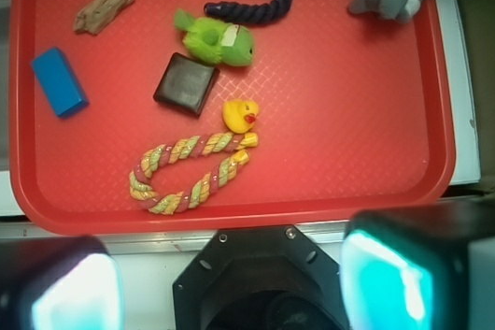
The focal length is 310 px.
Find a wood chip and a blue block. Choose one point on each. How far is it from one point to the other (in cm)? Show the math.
Wood chip: pixel (104, 10), depth: about 28.5 cm
Blue block: pixel (61, 82), depth: about 27.9 cm
Offset across the image: about 7.9 cm
Depth offset = 28.5 - 27.9 = 0.6 cm
Total distance = sqrt(offset across the image^2 + depth offset^2) = sqrt(7.9^2 + 0.6^2) = 7.9 cm
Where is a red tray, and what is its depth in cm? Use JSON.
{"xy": [343, 171], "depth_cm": 29.1}
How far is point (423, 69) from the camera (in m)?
0.296
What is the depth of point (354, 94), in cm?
29.5
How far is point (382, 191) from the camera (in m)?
0.291
